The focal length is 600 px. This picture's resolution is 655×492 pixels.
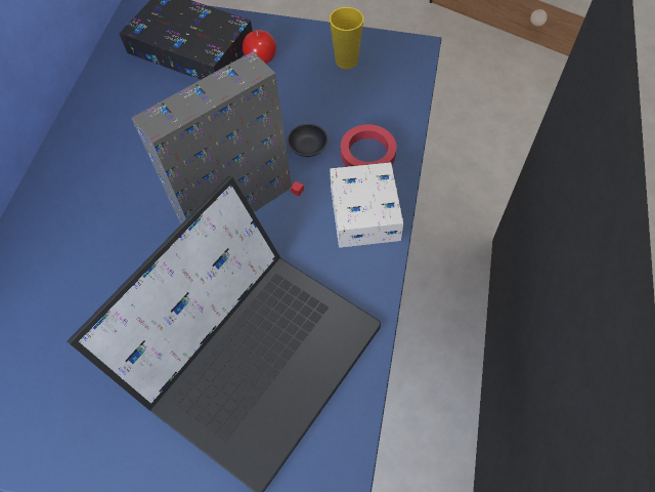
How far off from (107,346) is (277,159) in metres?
0.412

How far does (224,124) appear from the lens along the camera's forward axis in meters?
0.893

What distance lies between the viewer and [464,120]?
2276 millimetres

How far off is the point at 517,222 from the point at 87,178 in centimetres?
106.7

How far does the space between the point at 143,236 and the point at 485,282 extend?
119.9 centimetres

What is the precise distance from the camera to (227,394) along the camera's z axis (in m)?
0.936

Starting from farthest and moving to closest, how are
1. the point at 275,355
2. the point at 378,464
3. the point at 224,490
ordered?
the point at 378,464 > the point at 275,355 > the point at 224,490

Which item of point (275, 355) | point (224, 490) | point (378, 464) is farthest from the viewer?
point (378, 464)

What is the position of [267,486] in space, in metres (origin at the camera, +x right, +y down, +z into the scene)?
(-0.086, 0.346, 0.876)

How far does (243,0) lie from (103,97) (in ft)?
5.162

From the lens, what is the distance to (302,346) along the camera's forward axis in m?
0.971

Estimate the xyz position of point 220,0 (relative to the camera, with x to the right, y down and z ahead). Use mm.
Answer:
(-461, -1061, 2639)

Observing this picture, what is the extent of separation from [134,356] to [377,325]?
1.224 feet

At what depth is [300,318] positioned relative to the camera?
39.13 inches

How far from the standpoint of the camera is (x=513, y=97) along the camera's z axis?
232.5cm

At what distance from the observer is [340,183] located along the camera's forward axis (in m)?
1.065

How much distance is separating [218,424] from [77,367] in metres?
0.254

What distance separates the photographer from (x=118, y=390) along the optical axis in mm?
959

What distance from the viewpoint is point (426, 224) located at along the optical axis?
2.052 metres

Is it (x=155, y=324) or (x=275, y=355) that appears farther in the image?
(x=275, y=355)

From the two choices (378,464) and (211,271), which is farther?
(378,464)

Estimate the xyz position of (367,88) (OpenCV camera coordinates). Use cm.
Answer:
(8.5, -32.8, 125.7)
